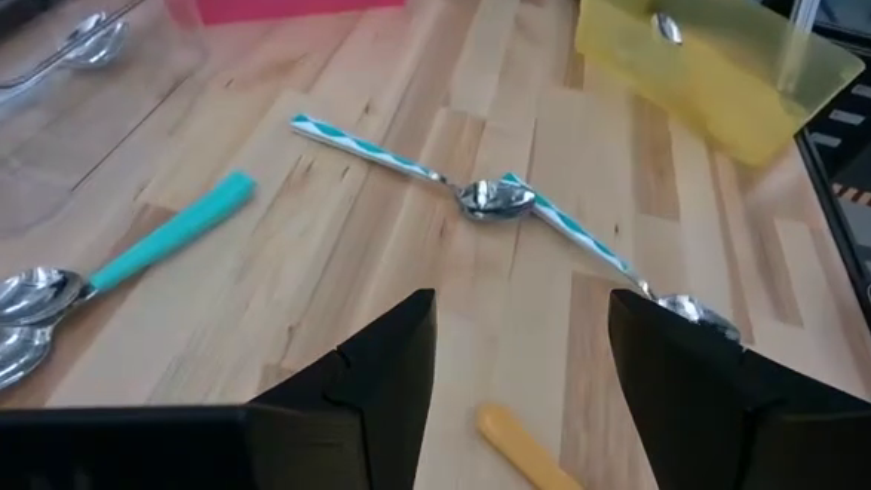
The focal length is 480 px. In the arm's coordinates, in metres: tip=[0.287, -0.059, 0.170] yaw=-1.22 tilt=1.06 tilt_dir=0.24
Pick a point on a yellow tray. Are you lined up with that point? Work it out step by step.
Yellow tray: at (727, 89)
Spot straight below the gripper: (434, 486)
Gap right in the image ≈ 0.240 m
Gap up in the image ≈ 0.319 m
Image right, in the arm's axes = (cos(yaw), sin(yaw)) = (cos(-1.22), sin(-1.22)) = (0.344, -0.939)
Image up, in the arm's axes = (-sin(yaw), cos(yaw)) = (0.939, 0.344)
Move = gap right × image right + gap up × image up = 0.240 × (0.344, -0.939) + 0.319 × (0.939, 0.344) = (0.382, -0.116) m
New position = tip + move = (0.287, -0.059) + (0.382, -0.116) = (0.669, -0.175) m
Distance to move = √(0.382² + (-0.116)²) = 0.399 m
Lined up (within 0.02 m)? 0.399 ≥ 0.02, so no
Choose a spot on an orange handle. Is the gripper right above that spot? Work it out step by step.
Orange handle: at (502, 431)
Spot straight below the gripper: (434, 486)
Gap right in the image ≈ 0.035 m
Gap up in the image ≈ 0.028 m
Image right, in the arm's axes = (cos(yaw), sin(yaw)) = (cos(-1.22), sin(-1.22)) = (0.344, -0.939)
Image up, in the arm's axes = (-sin(yaw), cos(yaw)) = (0.939, 0.344)
Move = gap right × image right + gap up × image up = 0.035 × (0.344, -0.939) + 0.028 × (0.939, 0.344) = (0.038, -0.023) m
New position = tip + move = (0.287, -0.059) + (0.038, -0.023) = (0.325, -0.082) m
Distance to move = √(0.038² + (-0.023)²) = 0.044 m
Lined up (within 0.02 m)? 0.044 ≥ 0.02, so no
